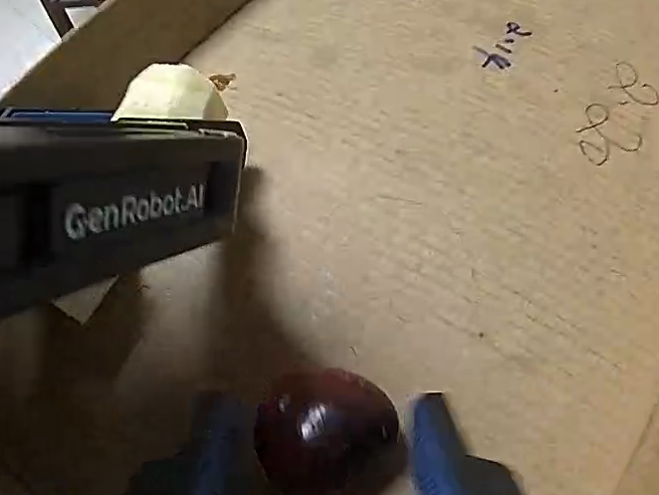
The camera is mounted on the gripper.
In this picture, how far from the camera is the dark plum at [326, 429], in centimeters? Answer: About 11.7 cm.
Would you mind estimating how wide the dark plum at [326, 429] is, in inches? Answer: Looks like 1.2 in.
